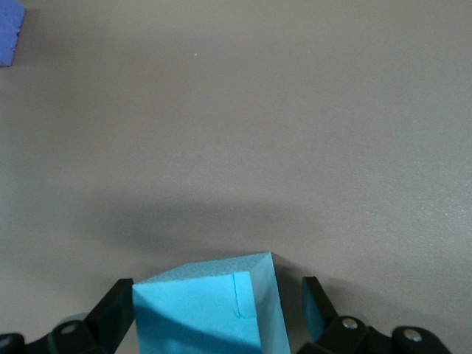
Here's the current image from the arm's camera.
Is the separation between the light blue block at <214, 306> and the tool tip below 2 cm?
No.
